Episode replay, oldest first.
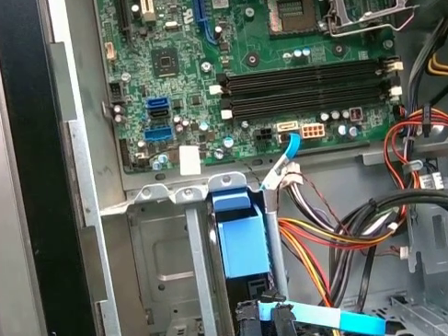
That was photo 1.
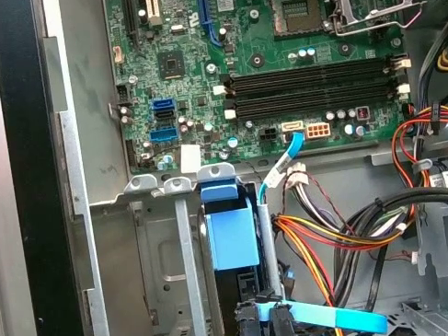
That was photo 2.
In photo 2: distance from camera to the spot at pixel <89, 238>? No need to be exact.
About 156 mm.

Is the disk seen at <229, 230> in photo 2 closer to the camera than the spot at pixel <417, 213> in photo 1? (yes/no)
Yes.

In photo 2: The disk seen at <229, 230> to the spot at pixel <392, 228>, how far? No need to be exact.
About 163 mm.

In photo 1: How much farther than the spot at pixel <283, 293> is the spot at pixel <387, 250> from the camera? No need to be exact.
About 149 mm.

